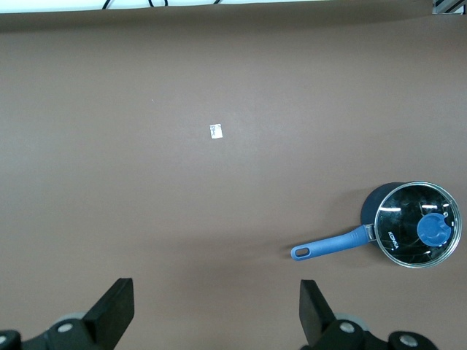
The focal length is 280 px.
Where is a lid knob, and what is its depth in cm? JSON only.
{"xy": [433, 231], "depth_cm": 50.6}
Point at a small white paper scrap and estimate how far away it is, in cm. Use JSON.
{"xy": [216, 130], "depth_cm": 63.4}
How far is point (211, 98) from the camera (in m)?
0.63
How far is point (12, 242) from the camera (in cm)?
65.4
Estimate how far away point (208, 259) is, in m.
0.64
